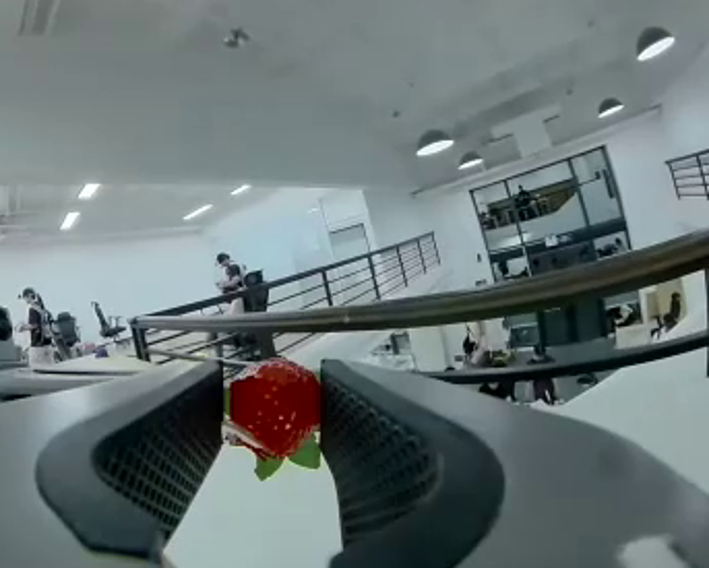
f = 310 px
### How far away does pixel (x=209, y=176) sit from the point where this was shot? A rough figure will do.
Depth: 264 centimetres.

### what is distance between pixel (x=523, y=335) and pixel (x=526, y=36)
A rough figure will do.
Around 733 centimetres.

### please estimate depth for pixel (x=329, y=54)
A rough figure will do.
It's about 329 centimetres away.

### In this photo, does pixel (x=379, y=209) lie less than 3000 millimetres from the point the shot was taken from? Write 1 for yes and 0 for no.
0

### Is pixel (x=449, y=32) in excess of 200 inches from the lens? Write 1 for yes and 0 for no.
0

